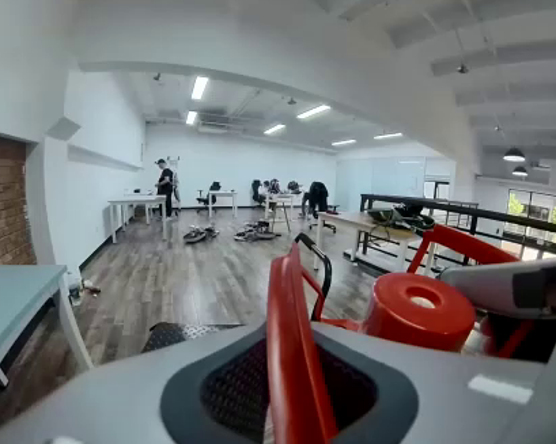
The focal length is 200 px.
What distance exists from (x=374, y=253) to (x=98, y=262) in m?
3.850

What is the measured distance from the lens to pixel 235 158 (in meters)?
6.530

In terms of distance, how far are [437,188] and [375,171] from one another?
208.1 centimetres

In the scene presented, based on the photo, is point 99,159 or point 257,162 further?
point 257,162

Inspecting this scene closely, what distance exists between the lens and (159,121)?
17.792ft

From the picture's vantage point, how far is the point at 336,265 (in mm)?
2688

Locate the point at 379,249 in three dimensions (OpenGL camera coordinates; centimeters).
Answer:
(140.4, -37.7, -263.0)

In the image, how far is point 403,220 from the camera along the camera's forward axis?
1.566m

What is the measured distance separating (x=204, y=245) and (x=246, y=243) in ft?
2.313

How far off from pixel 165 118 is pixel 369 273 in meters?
6.708

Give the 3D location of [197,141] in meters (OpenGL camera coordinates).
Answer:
(-2.543, 2.547, -5.994)

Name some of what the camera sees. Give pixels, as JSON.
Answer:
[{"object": "cap", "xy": [418, 310]}]

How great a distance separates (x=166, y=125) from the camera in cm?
555.0

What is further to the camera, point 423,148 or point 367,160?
point 367,160

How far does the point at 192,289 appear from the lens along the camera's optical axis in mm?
1885

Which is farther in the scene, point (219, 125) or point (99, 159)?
point (219, 125)

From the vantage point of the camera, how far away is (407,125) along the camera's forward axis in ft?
9.495

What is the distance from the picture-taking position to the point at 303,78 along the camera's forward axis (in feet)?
6.291
